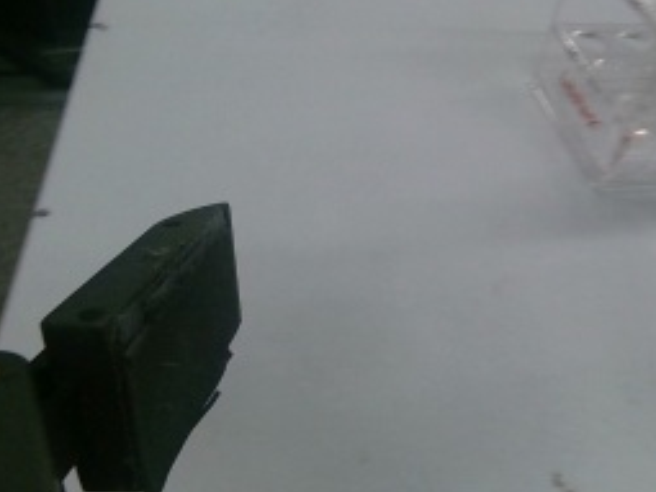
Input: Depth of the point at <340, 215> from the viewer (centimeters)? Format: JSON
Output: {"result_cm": 21.0}
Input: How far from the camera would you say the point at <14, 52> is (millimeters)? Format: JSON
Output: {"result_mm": 1232}
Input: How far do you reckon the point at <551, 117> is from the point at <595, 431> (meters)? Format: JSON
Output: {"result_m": 0.153}
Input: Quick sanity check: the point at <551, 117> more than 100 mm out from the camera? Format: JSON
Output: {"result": true}
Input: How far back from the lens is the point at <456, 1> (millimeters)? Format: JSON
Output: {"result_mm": 321}
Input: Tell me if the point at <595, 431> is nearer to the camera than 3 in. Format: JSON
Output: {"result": false}
